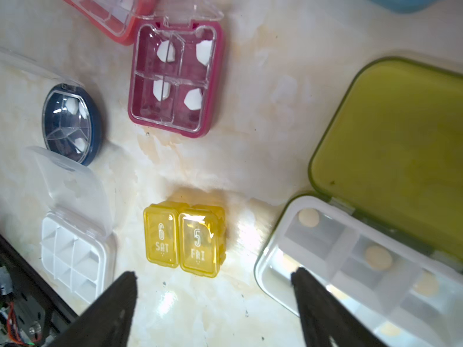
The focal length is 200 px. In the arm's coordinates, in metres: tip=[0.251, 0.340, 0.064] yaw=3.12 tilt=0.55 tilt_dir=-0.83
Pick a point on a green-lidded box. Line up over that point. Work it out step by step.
Green-lidded box: pixel (372, 274)
Where the gripper would land: (246, 240)
Offset right in the picture: about 0.075 m
Offset up in the picture: about -0.005 m
Picture right, in the arm's axes = (cos(yaw), sin(yaw)) = (cos(3.12), sin(3.12)) = (-1.000, 0.022)
Picture up, in the arm's axes = (-sin(yaw), cos(yaw)) = (-0.022, -1.000)
Move = offset right * picture right + offset up * picture up = 0.075 * (-1.000, 0.022) + (-0.005) * (-0.022, -1.000) = (-0.075, 0.007) m
New position = tip + move = (0.251, 0.340) + (-0.075, 0.007) = (0.176, 0.347) m
Length of the move = sqrt((-0.075)^2 + 0.007^2) = 0.075 m
Lined up to begin with (within 0.02 m)? 0.075 >= 0.02, so no
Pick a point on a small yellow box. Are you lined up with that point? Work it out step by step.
Small yellow box: pixel (183, 239)
Where the gripper would land: (246, 240)
Offset right in the picture: about -0.037 m
Offset up in the picture: about 0.004 m
Picture right, in the arm's axes = (cos(yaw), sin(yaw)) = (cos(3.12), sin(3.12)) = (-1.000, 0.022)
Picture up, in the arm's axes = (-sin(yaw), cos(yaw)) = (-0.022, -1.000)
Move = offset right * picture right + offset up * picture up = -0.037 * (-1.000, 0.022) + 0.004 * (-0.022, -1.000) = (0.037, -0.005) m
New position = tip + move = (0.251, 0.340) + (0.037, -0.005) = (0.288, 0.335) m
Length of the move = sqrt(0.037^2 + (-0.005)^2) = 0.037 m
Lined up (within 0.02 m)? 0.037 >= 0.02, so no
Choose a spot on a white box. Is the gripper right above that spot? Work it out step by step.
White box: pixel (74, 261)
Where the gripper would land: (246, 240)
Offset right in the picture: about -0.170 m
Offset up in the picture: about -0.043 m
Picture right, in the arm's axes = (cos(yaw), sin(yaw)) = (cos(3.12), sin(3.12)) = (-1.000, 0.022)
Picture up, in the arm's axes = (-sin(yaw), cos(yaw)) = (-0.022, -1.000)
Move = offset right * picture right + offset up * picture up = -0.170 * (-1.000, 0.022) + (-0.043) * (-0.022, -1.000) = (0.171, 0.039) m
New position = tip + move = (0.251, 0.340) + (0.171, 0.039) = (0.422, 0.379) m
Length of the move = sqrt(0.171^2 + 0.039^2) = 0.175 m
Lined up (within 0.02 m)? 0.175 >= 0.02, so no
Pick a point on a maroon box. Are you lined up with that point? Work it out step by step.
Maroon box: pixel (172, 79)
Where the gripper would land: (246, 240)
Offset right in the picture: about -0.052 m
Offset up in the picture: about 0.109 m
Picture right, in the arm's axes = (cos(yaw), sin(yaw)) = (cos(3.12), sin(3.12)) = (-1.000, 0.022)
Picture up, in the arm's axes = (-sin(yaw), cos(yaw)) = (-0.022, -1.000)
Move = offset right * picture right + offset up * picture up = -0.052 * (-1.000, 0.022) + 0.109 * (-0.022, -1.000) = (0.050, -0.110) m
New position = tip + move = (0.251, 0.340) + (0.050, -0.110) = (0.301, 0.230) m
Length of the move = sqrt(0.050^2 + (-0.110)^2) = 0.121 m
Lined up (within 0.02 m)? 0.121 >= 0.02, so no
